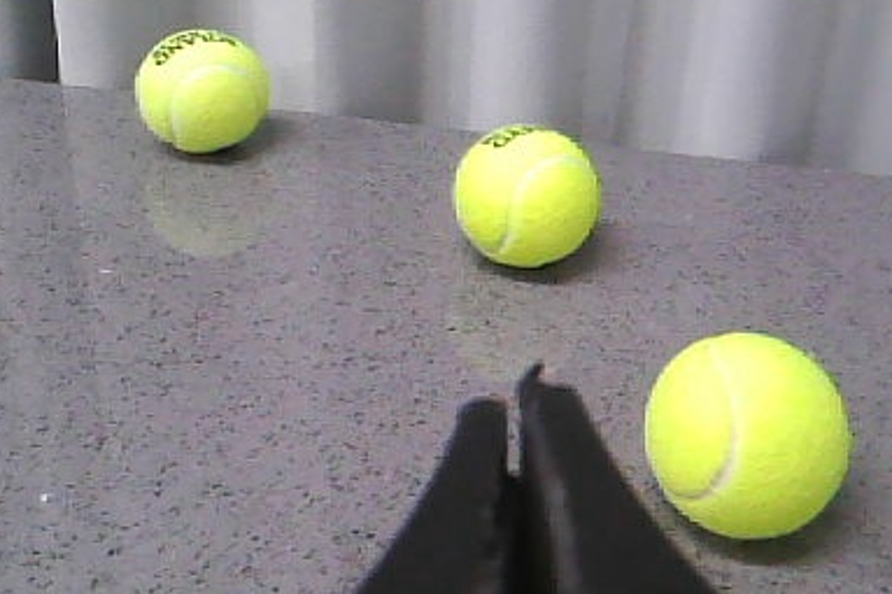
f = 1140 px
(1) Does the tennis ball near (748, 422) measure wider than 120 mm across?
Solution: no
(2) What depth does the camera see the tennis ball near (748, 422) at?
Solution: roughly 35.5 cm
